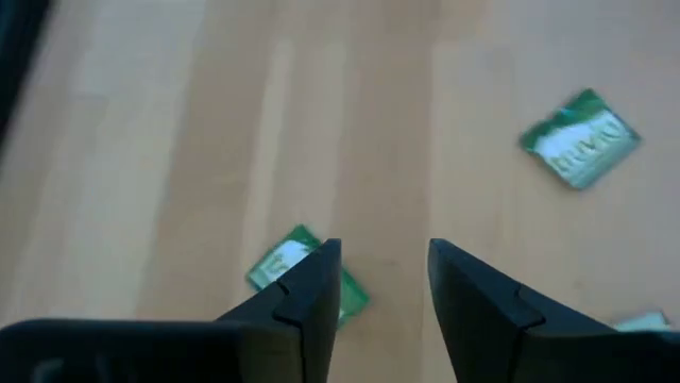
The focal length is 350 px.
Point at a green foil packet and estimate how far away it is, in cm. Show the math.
Pixel: (581, 142)
Edge pixels: (554, 114), (609, 169)
Apparent size = √((609 − 554)² + (169 − 114)²) = 78 px
True size ≈ 3.9 cm
Depth = focal length × true size / apparent size = 350 × 3.9 / 78 = 17.5 cm
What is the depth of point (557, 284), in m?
0.161
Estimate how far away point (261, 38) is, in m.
0.206
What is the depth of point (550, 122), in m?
0.181
